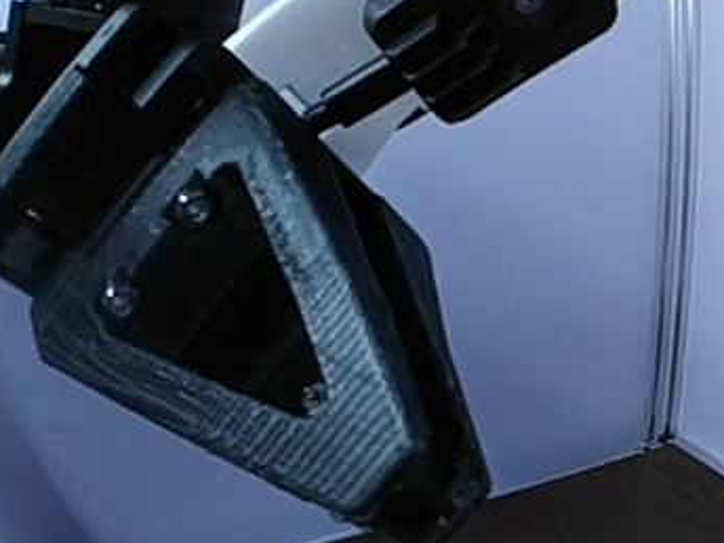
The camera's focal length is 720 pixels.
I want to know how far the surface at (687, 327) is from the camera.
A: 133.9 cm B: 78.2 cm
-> B
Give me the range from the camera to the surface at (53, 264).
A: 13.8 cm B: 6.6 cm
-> A
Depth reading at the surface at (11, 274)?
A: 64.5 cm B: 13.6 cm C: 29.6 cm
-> B
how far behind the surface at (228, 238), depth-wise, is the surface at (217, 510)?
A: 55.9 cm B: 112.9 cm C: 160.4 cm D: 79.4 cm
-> A
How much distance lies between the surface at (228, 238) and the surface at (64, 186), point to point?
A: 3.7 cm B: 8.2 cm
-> A
